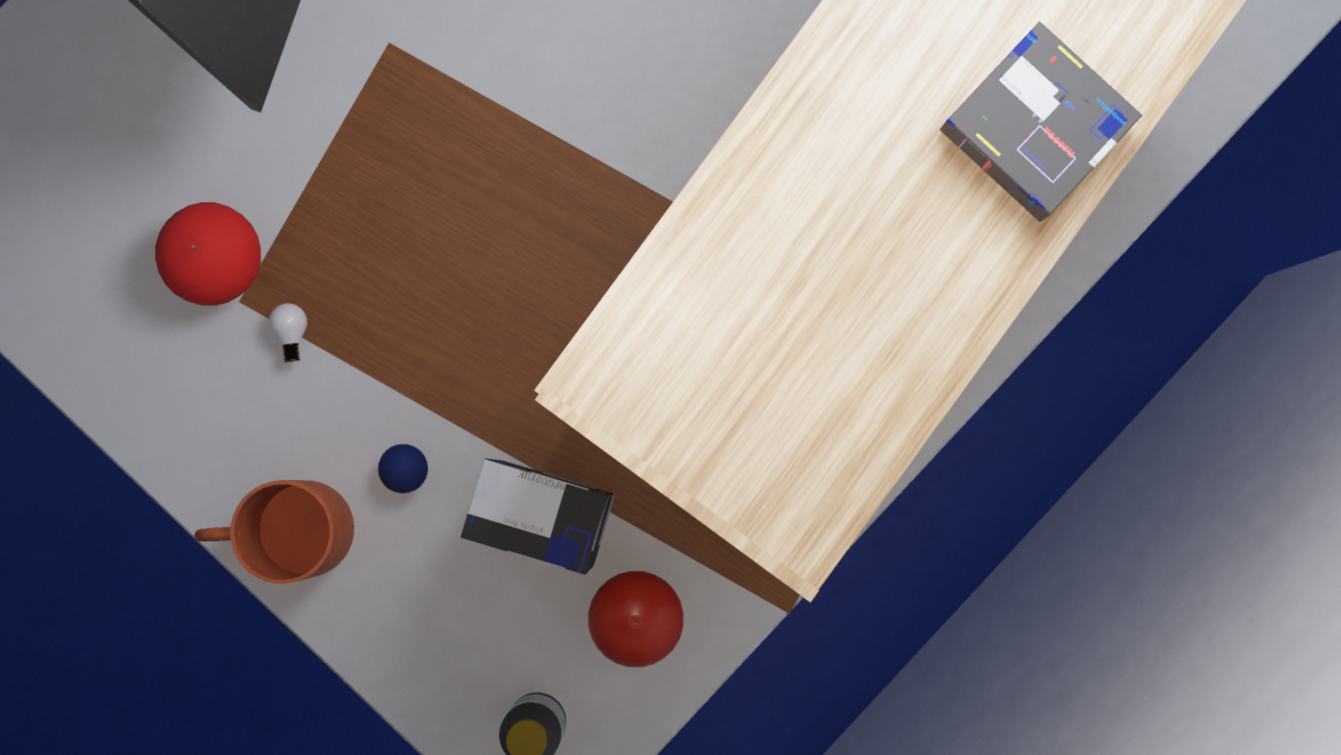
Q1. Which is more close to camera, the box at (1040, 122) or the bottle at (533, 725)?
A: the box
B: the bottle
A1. A: the box

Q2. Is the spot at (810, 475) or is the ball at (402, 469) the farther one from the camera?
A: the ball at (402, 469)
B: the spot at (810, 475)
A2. A: the ball at (402, 469)

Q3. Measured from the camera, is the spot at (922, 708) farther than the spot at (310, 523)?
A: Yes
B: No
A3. A: Yes

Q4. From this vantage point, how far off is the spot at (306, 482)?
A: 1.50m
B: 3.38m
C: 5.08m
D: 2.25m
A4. A: 1.50m

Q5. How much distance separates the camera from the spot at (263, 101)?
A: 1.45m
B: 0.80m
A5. A: 1.45m

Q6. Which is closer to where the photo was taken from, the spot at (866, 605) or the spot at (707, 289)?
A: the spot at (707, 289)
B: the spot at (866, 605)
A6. A: the spot at (707, 289)

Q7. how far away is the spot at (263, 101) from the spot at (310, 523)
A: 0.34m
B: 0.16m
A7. A: 0.34m

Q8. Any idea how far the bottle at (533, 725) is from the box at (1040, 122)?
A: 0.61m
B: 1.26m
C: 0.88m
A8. A: 0.61m

